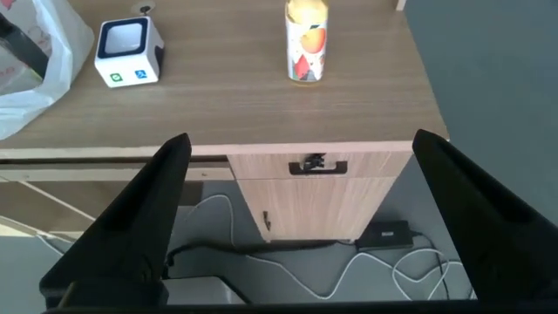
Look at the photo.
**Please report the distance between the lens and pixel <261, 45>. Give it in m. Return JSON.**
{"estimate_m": 0.572}

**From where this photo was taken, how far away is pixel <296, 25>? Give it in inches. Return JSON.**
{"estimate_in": 15.8}

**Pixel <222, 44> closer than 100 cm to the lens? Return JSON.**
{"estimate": true}

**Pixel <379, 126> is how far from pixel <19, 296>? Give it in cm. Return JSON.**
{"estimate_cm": 135.8}

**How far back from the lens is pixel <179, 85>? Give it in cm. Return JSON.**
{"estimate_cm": 52.5}

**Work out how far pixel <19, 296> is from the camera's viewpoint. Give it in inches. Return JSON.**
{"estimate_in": 40.5}

